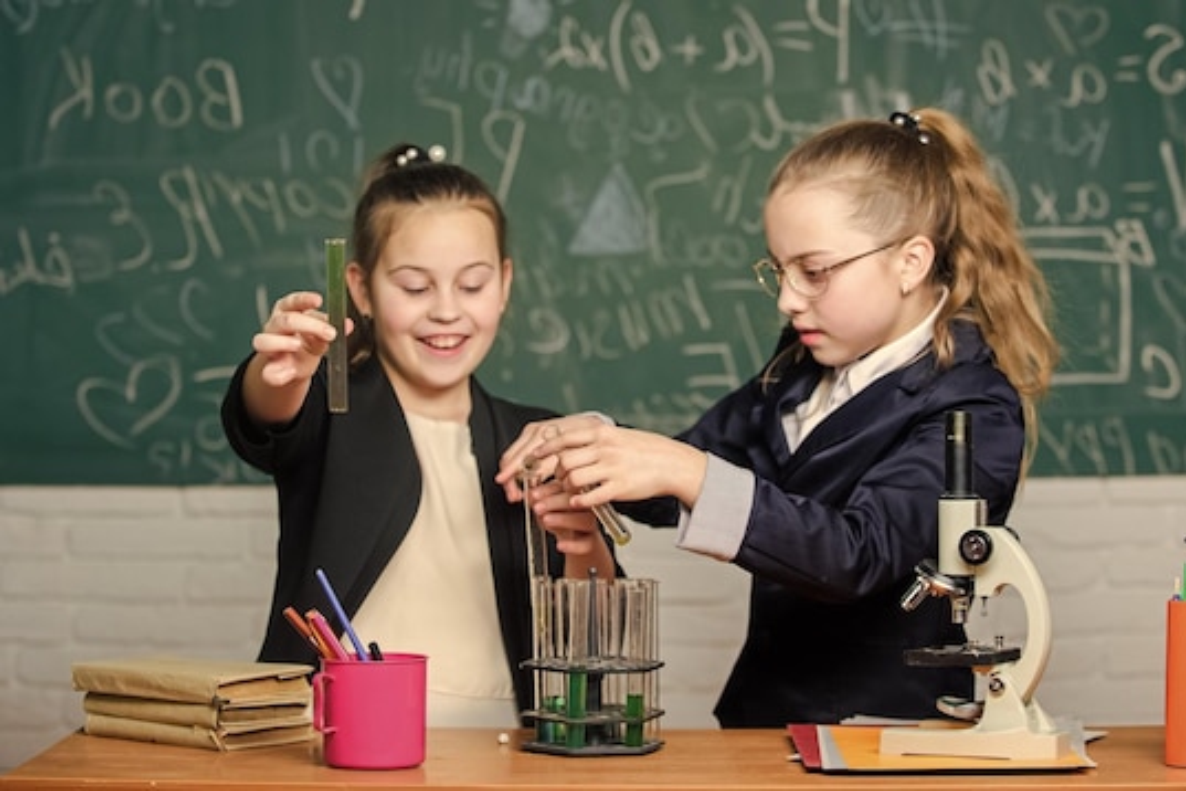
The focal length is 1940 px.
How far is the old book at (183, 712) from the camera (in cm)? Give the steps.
Edge pixels: (84, 710), (312, 719)
Real size across the line of sight ≈ 23.1 cm
Size in pixels = √((312 - 84)² + (719 - 710)²) = 228 px
Depth = focal length × real size / size in pixels = 1940 × 23.1 / 228 = 196.6 cm
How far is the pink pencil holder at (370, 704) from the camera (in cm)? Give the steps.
Edge pixels: (384, 653), (384, 770)
Real size across the line of sight ≈ 11.1 cm
Size in pixels = 770 - 653 = 117 px
Depth = focal length × real size / size in pixels = 1940 × 11.1 / 117 = 184.1 cm
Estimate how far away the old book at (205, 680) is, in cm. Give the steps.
Edge pixels: (71, 676), (310, 688)
Real size across the line of sight ≈ 24.4 cm
Size in pixels = √((310 - 71)² + (688 - 676)²) = 239 px
Depth = focal length × real size / size in pixels = 1940 × 24.4 / 239 = 198.1 cm
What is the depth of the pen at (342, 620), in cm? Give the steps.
Edge pixels: (315, 570), (365, 661)
Real size across the line of sight ≈ 10.1 cm
Size in pixels = √((365 - 315)² + (661 - 570)²) = 104 px
Depth = focal length × real size / size in pixels = 1940 × 10.1 / 104 = 188.4 cm
